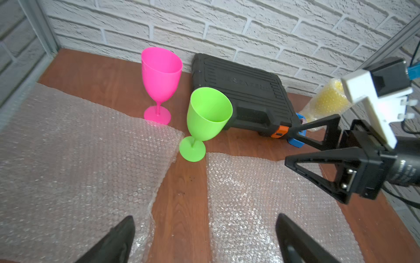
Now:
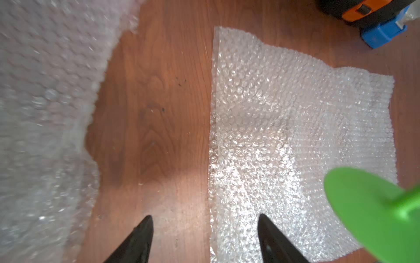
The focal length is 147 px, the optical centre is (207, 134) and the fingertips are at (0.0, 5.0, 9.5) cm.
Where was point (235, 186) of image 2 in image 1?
[226, 237]
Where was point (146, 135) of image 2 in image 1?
[176, 207]
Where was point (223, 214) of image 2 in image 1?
[220, 255]
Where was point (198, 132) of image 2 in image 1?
[202, 204]
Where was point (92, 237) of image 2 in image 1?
out of view
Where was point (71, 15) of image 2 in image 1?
[150, 159]
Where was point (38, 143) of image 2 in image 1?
[133, 212]
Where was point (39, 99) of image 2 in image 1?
[135, 192]
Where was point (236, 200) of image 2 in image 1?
[227, 246]
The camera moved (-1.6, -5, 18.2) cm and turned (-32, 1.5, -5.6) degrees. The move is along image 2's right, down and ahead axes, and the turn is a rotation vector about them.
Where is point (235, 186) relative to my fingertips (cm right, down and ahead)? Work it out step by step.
Same point in image 1: (226, 237)
Lens distortion: small, but non-square pixels can throw off triangulation
Depth by eye ≈ 18.2 cm
Right of the camera ≈ 3.5 cm
Down from the camera ≈ 6.0 cm
From the fingertips = (right, down, depth) - fingertips = (3.5, 6.0, 18.2) - (0.0, 5.0, 9.5) = (3.5, 1.0, 8.7) cm
Between the fingers? no
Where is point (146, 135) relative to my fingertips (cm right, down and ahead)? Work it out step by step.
Same point in image 1: (176, 207)
Lens distortion: small
Corrected for the turn = (176, 207) rotated by (32, -1.5, 5.6) degrees = (173, 117)
Shift in x = 173 - 146 = 27 px
Pixels from centre = 173 - 207 = -34 px
Depth = (focal length × move right - pixels from centre × move ahead) / shift = (147 × (-1.6) - (-34) × 18.2) / 27 = (-235.2 - (-618.8)) / 27 = 383.6 / 27 = 14.2 cm
Right of the camera = (x - centre x) × depth / focal length = (146 - 207) × 14.2 / 147 = -5.9 cm
Down from the camera = (y - centre y) × depth / focal length = (135 - 134) × 14.2 / 147 = 0.1 cm
From the fingertips = (right, down, depth) - fingertips = (-5.9, 0.1, 14.2) - (0.0, 5.0, 9.5) = (-5.9, -4.9, 4.7) cm
Between the fingers? no
